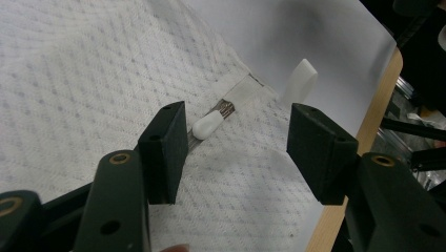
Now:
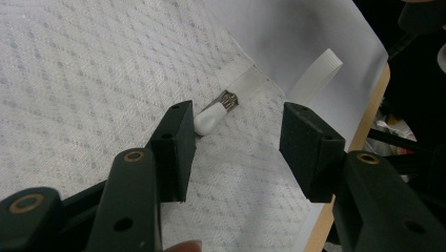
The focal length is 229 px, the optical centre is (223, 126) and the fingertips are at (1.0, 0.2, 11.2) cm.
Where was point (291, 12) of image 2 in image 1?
[291, 13]
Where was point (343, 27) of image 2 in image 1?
[345, 21]
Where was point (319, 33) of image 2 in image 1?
[320, 29]
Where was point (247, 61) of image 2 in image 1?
[243, 70]
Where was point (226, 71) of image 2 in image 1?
[222, 82]
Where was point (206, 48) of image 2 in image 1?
[206, 61]
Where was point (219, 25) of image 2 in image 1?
[216, 38]
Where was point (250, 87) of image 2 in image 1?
[245, 94]
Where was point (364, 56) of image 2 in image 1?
[370, 45]
